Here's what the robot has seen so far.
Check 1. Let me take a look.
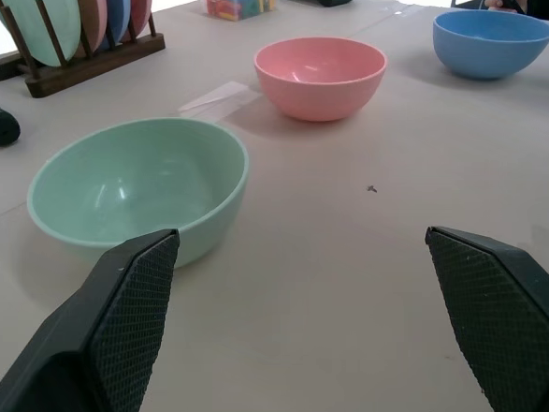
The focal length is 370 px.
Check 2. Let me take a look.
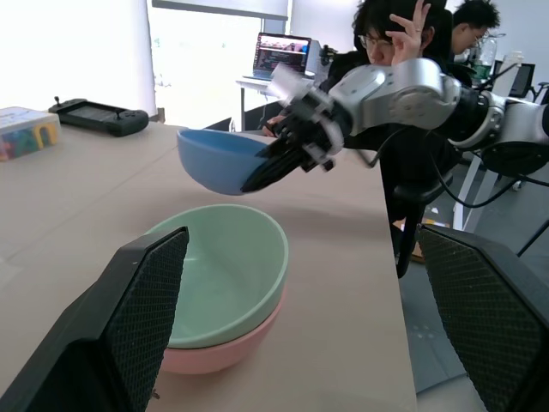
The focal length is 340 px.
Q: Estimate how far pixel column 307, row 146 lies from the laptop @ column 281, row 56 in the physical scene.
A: 155.0 centimeters
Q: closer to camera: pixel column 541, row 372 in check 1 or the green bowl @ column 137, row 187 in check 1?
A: Pixel column 541, row 372 in check 1
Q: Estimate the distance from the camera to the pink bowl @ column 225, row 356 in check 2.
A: 21.4 centimeters
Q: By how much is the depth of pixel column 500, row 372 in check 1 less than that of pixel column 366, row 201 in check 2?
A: 43.0 centimeters
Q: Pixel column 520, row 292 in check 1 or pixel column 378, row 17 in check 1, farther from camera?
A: Pixel column 378, row 17 in check 1
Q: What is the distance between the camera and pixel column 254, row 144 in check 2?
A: 47.9 centimeters
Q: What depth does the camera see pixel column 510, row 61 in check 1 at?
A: 40.6 centimeters
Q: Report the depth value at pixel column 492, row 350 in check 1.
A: 7.4 centimeters
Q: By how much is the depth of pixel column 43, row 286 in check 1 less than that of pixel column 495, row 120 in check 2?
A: 13.1 centimeters
